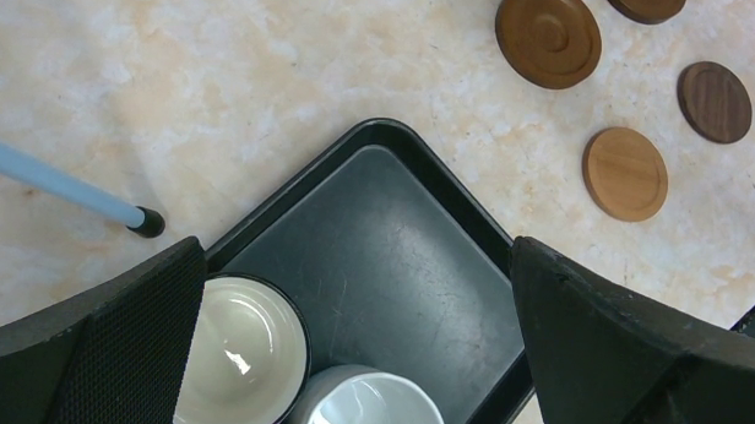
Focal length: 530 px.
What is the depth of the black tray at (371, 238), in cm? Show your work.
Actual size ≈ 23.9 cm
Edges: (291, 181), (522, 405)
Size in pixels = √((522 - 291)² + (405 - 181)²) = 322 px
Distance from the camera = focal length · actual size / size in pixels = 530 · 23.9 / 322 = 39.3 cm
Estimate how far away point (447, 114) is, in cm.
46.2
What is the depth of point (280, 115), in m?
0.42
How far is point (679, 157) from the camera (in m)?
0.52
